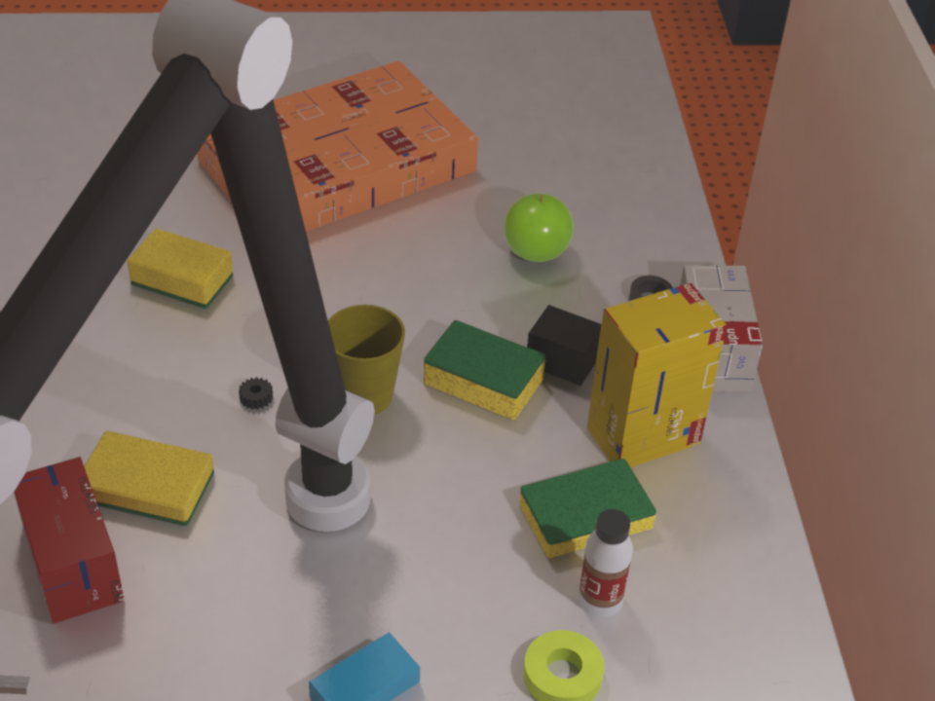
Let me know the depth of the cup located at (368, 341). A rough figure will do. Answer in a sentence.
Answer: The cup located at (368, 341) is at a depth of 156 cm.
what is the distance from camera to pixel (326, 114) minus the distance to the sponge located at (579, 502)
A rough figure will do. Answer in a sentence.
Answer: Pixel (326, 114) is farther from the camera than the sponge located at (579, 502) by 39 cm.
Not the pixel distance, the real one: how far is the sponge located at (579, 502) from pixel (524, 404)? A rough figure will do. Answer in a sentence.
Answer: The actual distance between the sponge located at (579, 502) and pixel (524, 404) is close to 16 cm.
Tell me whether pixel (355, 9) is closer to the camera than pixel (43, 446).
Answer: Nope
